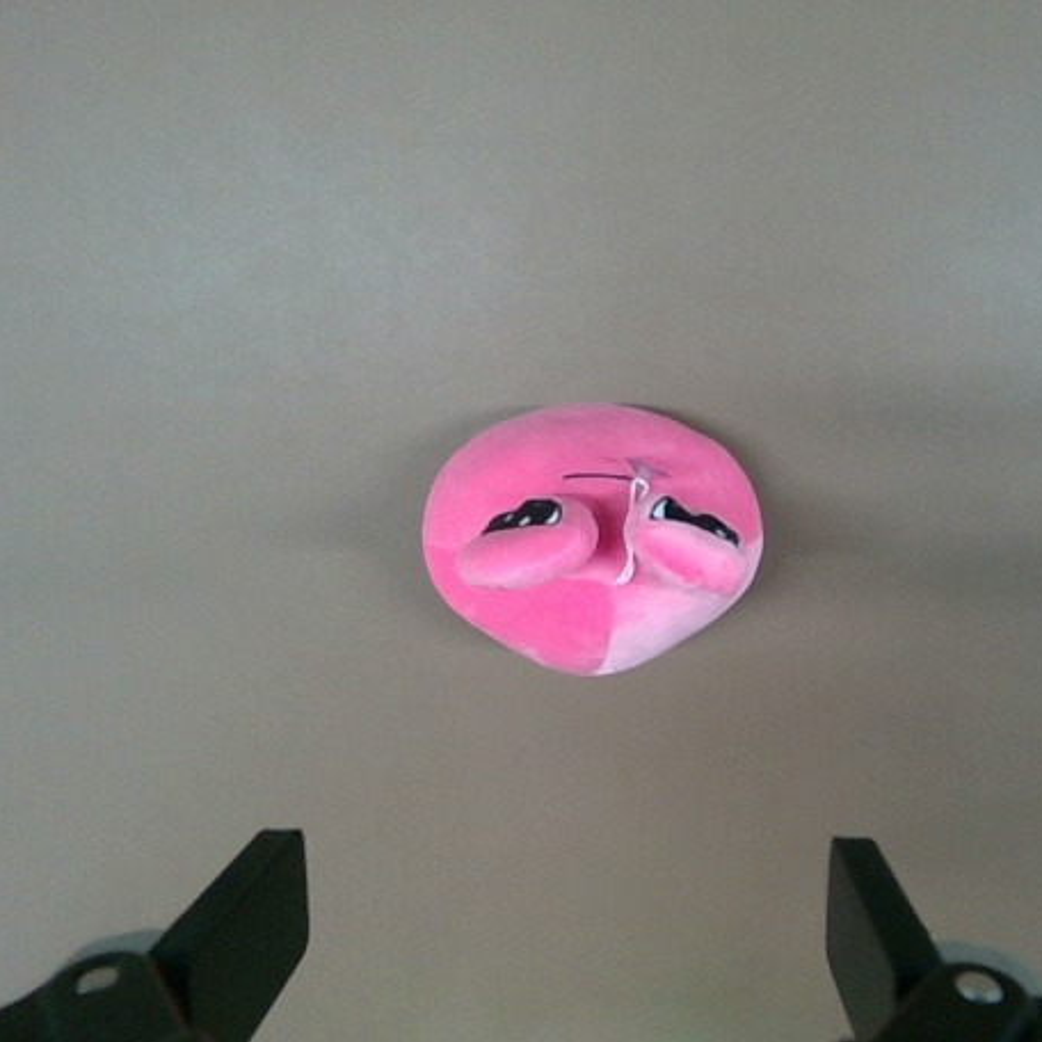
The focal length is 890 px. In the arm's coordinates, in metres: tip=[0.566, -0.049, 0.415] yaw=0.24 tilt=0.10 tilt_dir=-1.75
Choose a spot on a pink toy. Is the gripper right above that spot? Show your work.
Pink toy: pixel (595, 531)
Spot straight below the gripper: (625, 586)
Gap right in the image ≈ -0.012 m
Gap up in the image ≈ 0.030 m
Image right, in the arm's axes = (cos(yaw), sin(yaw)) = (cos(0.24), sin(0.24)) = (0.971, 0.238)
Image up, in the arm's axes = (-sin(yaw), cos(yaw)) = (-0.238, 0.971)
Move = gap right × image right + gap up × image up = -0.012 × (0.971, 0.238) + 0.030 × (-0.238, 0.971) = (-0.019, 0.026) m
Target = tip + move = (0.566, -0.049) + (-0.019, 0.026) = (0.547, -0.023) m
Distance to move = √((-0.019)² + 0.026²) = 0.032 m
Lined up (within 0.02 m)? 0.032 ≥ 0.02, so no
